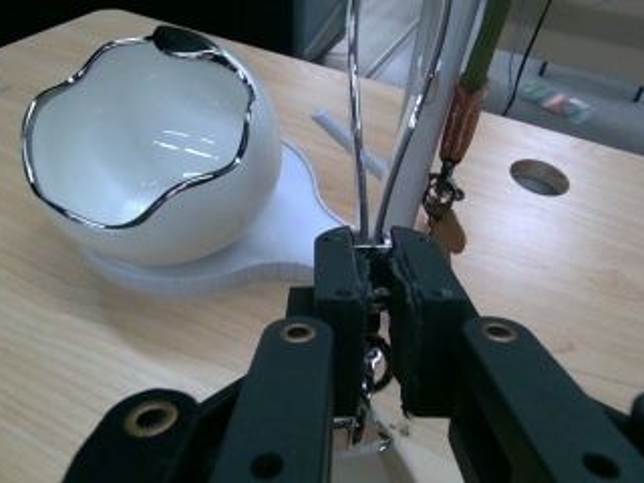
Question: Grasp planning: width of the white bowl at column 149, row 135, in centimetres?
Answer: 12.1 centimetres

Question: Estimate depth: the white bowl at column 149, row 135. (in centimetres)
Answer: 27.8 centimetres

